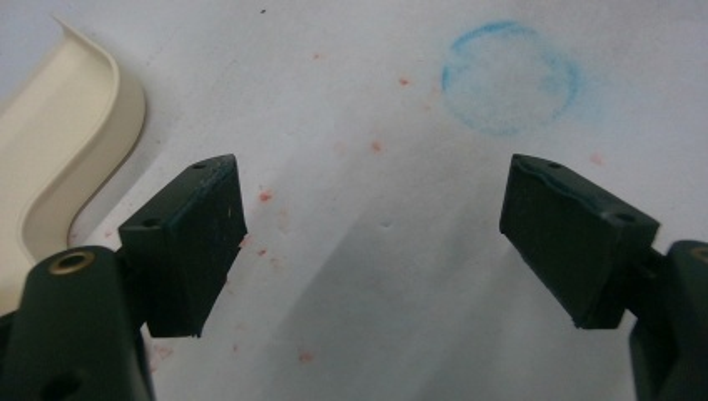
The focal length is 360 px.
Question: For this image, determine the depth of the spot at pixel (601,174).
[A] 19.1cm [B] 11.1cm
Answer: B

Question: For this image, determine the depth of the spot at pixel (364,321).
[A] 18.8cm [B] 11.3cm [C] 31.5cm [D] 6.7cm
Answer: B

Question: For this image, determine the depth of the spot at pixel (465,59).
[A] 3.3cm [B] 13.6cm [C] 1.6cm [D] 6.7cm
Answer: B

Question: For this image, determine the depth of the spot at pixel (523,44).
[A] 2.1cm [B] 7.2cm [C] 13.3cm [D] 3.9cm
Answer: C

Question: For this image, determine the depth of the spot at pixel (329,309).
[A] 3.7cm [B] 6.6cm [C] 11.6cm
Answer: C

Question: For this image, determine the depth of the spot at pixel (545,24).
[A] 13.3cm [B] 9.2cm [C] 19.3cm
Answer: A

